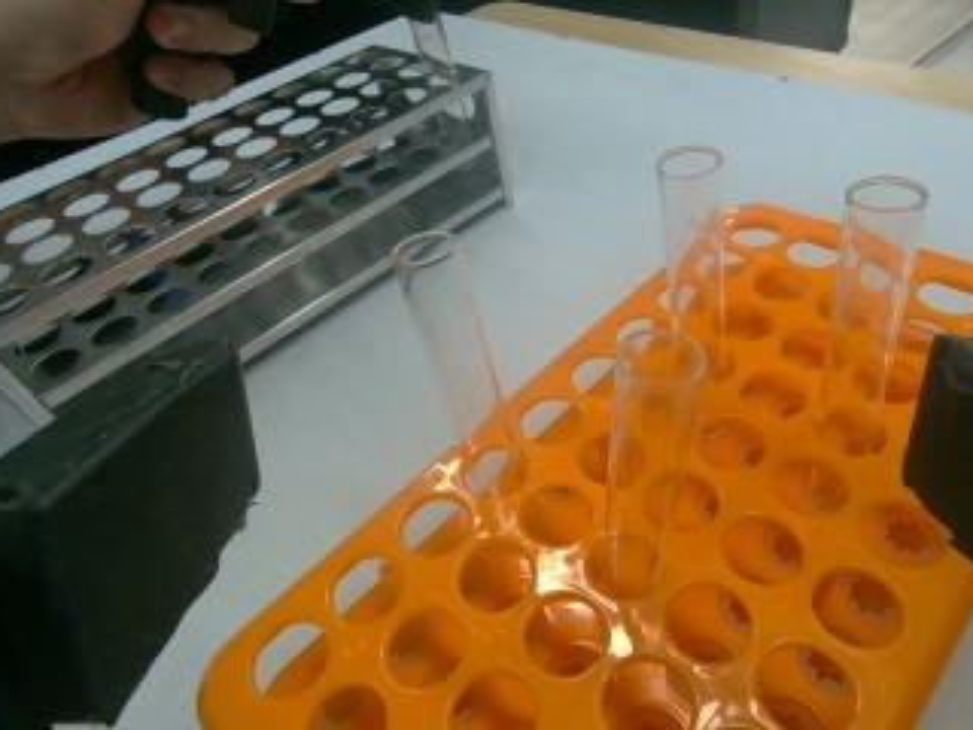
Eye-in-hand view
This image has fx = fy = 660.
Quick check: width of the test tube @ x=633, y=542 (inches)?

0.5

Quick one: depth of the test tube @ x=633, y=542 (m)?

0.139

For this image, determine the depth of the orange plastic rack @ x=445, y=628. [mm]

154

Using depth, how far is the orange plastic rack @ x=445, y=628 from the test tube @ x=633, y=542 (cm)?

5.0

